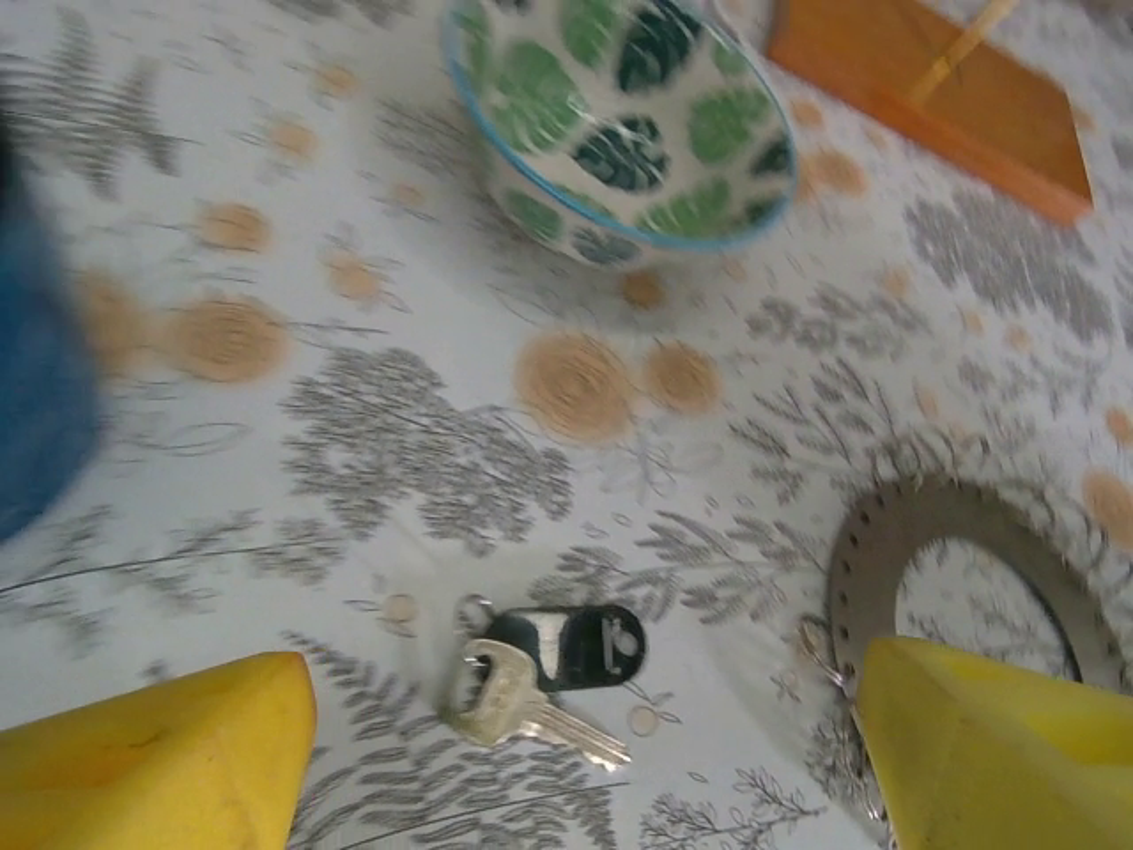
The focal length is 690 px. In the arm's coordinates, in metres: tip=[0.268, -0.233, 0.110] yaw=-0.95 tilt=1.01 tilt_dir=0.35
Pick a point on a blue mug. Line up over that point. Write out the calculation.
Blue mug: at (48, 376)
Spot straight below the gripper: (436, 736)
Error right in the image ≈ -0.091 m
Error up in the image ≈ 0.059 m
Image right, in the arm's axes = (cos(yaw), sin(yaw)) = (cos(-0.95), sin(-0.95)) = (0.582, -0.813)
Image up, in the arm's axes = (-sin(yaw), cos(yaw)) = (0.813, 0.582)
Move = error right * image right + error up * image up = -0.091 * (0.582, -0.813) + 0.059 * (0.813, 0.582) = (-0.005, 0.108) m
Target = tip + move = (0.268, -0.233) + (-0.005, 0.108) = (0.263, -0.125) m
Length of the move = sqrt((-0.005)^2 + 0.108^2) = 0.108 m
Lined up to begin with (within 0.02 m)? 0.108 >= 0.02, so no
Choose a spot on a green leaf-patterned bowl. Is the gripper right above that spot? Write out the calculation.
Green leaf-patterned bowl: at (639, 146)
Spot straight below the gripper: (436, 736)
Error right in the image ≈ 0.058 m
Error up in the image ≈ 0.213 m
Image right, in the arm's axes = (cos(yaw), sin(yaw)) = (cos(-0.95), sin(-0.95)) = (0.582, -0.813)
Image up, in the arm's axes = (-sin(yaw), cos(yaw)) = (0.813, 0.582)
Move = error right * image right + error up * image up = 0.058 * (0.582, -0.813) + 0.213 * (0.813, 0.582) = (0.207, 0.077) m
Target = tip + move = (0.268, -0.233) + (0.207, 0.077) = (0.475, -0.156) m
Length of the move = sqrt(0.207^2 + 0.077^2) = 0.221 m
Lined up (within 0.02 m)? 0.221 >= 0.02, so no
